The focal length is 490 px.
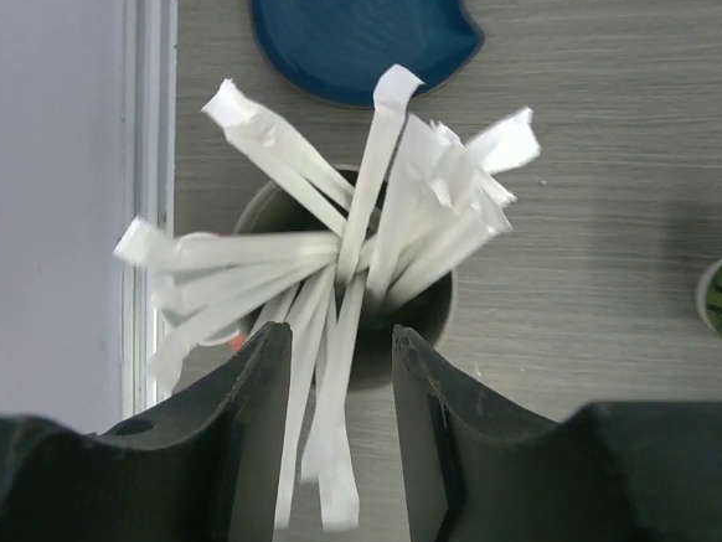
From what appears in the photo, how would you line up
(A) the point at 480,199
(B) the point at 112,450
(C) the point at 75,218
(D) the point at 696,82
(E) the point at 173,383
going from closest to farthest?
(B) the point at 112,450, (A) the point at 480,199, (E) the point at 173,383, (D) the point at 696,82, (C) the point at 75,218

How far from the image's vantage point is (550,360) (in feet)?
1.181

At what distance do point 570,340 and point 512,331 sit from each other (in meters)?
0.041

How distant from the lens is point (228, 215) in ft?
1.247

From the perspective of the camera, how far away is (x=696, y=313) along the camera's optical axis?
0.346 metres

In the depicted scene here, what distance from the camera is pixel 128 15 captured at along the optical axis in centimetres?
40.9

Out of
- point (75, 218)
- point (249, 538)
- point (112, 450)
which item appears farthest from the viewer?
point (75, 218)

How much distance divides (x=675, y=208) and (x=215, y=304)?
0.319 m

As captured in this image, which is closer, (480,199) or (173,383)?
(480,199)

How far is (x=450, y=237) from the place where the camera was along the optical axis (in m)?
0.181

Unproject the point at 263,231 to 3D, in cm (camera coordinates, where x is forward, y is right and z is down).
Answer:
(24.3, -4.9, -2.0)

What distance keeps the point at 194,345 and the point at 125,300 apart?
284mm

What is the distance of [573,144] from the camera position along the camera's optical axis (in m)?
0.348

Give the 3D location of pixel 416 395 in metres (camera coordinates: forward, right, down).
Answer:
(0.097, 0.011, 0.025)

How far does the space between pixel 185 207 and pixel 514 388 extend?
290 mm

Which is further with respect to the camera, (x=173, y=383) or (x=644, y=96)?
(x=644, y=96)

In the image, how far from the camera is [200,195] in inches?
15.03

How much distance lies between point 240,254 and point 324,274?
0.206 feet

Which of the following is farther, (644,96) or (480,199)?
(644,96)

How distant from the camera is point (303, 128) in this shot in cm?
36.9

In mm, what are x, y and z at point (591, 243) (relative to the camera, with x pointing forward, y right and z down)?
(351, 165, -19)

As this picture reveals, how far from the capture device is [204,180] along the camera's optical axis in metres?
0.381

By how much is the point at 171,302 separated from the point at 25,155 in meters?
0.227
